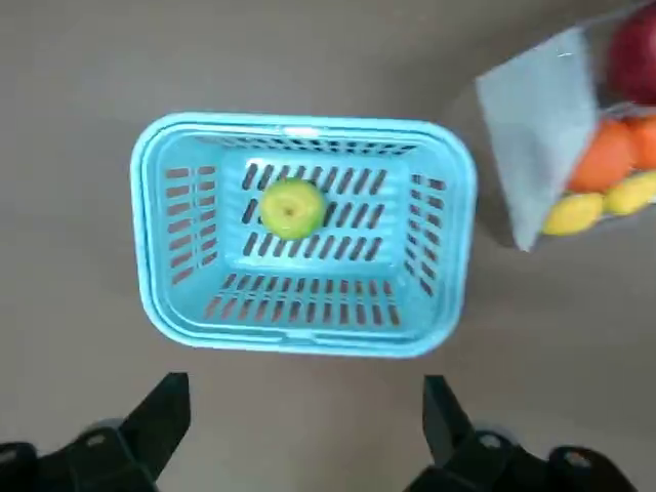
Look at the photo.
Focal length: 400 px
Report x, y, z in centimeters for the apple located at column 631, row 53, relative to the camera, with axes x forward, y left, z up.
(28.4, -21.7, 14.3)

